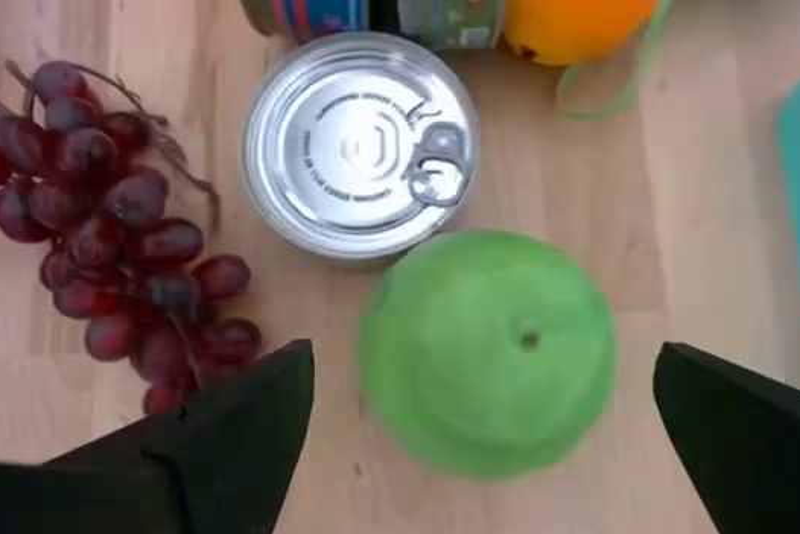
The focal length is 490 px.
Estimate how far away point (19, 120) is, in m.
0.17
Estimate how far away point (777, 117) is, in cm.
21.3
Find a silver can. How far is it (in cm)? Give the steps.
Pixel: (359, 140)
Opposite edges: (241, 146), (478, 146)
Apparent size = 478 - 241 = 237 px
Real size: about 8.4 cm
Distance from the camera = focal length * real size / apparent size = 490 * 8.4 / 237 = 17.4 cm
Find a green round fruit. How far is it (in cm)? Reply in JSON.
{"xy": [485, 350], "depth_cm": 13.1}
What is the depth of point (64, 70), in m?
0.18
